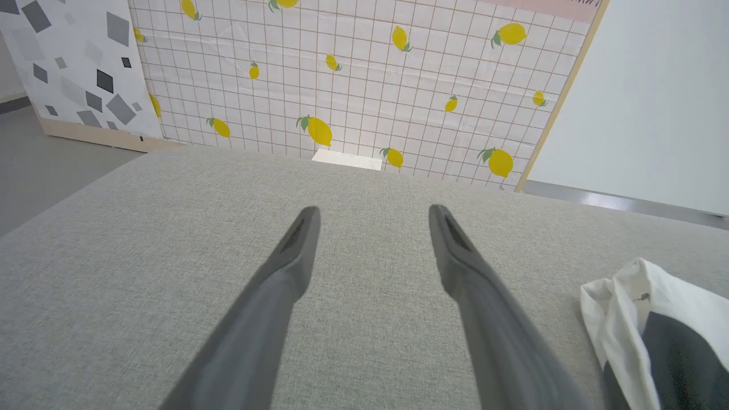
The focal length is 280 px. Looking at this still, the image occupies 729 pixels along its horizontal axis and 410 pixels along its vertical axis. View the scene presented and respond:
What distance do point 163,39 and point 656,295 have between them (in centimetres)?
116.5

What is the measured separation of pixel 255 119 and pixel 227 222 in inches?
29.15

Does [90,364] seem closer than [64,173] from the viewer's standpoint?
Yes

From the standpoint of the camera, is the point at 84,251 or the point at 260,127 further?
the point at 260,127

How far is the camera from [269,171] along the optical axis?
388 mm

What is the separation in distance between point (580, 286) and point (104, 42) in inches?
51.30

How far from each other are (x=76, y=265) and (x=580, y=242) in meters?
0.504

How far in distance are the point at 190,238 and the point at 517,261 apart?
320 millimetres

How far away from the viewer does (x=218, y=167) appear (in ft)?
1.270

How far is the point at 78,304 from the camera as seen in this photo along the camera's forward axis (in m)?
0.196

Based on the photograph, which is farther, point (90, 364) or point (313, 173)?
point (313, 173)

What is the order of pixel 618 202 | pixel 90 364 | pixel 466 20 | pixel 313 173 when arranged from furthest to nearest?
pixel 618 202 → pixel 466 20 → pixel 313 173 → pixel 90 364

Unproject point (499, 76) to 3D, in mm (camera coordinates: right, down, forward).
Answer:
(381, -331, 771)

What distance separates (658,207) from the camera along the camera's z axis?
1.112 m

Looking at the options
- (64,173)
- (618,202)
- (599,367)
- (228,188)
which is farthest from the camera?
(618,202)

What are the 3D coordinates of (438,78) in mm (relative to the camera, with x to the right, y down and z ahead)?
(215, -332, 795)

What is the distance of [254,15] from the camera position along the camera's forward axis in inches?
30.08

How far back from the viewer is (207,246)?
0.840 ft

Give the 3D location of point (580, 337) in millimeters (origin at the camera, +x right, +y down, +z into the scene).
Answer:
(171, 112, 212)

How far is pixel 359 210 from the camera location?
32.4 centimetres

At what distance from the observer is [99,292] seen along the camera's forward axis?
20.7 cm

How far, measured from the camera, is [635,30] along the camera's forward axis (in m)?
0.810

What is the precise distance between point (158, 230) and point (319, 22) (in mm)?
706
